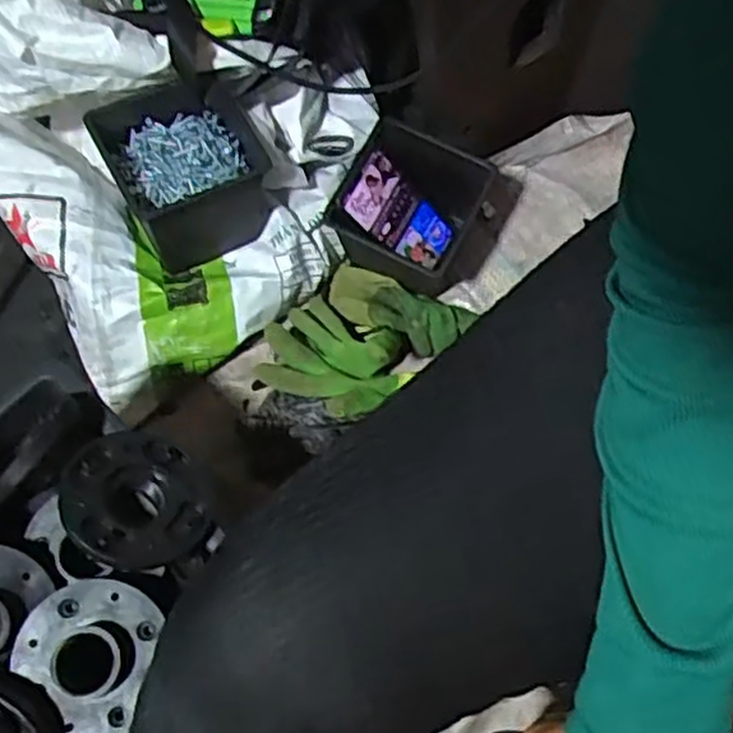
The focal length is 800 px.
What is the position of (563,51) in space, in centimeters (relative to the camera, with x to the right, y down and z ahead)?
(20.8, -33.2, 84.4)

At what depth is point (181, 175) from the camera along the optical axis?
71.3cm

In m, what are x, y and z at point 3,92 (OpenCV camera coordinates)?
(-0.325, -0.245, 0.716)

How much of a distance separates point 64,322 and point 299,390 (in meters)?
0.257

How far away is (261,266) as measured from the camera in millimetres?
804

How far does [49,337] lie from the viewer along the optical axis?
0.827 metres

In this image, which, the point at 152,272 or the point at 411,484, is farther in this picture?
the point at 152,272

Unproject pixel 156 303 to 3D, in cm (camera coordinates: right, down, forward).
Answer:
(-20.2, -6.1, 77.0)

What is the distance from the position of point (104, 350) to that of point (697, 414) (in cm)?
60.8

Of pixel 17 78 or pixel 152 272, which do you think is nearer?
pixel 17 78

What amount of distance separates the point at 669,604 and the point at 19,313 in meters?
0.703

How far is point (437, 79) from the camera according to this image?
0.806 metres

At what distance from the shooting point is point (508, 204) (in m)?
0.883

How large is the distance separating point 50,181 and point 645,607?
67.9 cm

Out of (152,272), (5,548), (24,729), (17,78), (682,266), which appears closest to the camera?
(682,266)

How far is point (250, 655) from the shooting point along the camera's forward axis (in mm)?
331

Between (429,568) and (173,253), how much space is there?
1.709 feet

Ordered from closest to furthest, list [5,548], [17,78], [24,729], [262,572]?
[262,572] < [24,729] < [5,548] < [17,78]

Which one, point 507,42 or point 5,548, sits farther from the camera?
point 507,42

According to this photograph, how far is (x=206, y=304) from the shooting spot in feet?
2.553

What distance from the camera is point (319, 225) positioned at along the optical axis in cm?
82.1

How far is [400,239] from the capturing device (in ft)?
2.649

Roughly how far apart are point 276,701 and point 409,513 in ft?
0.313
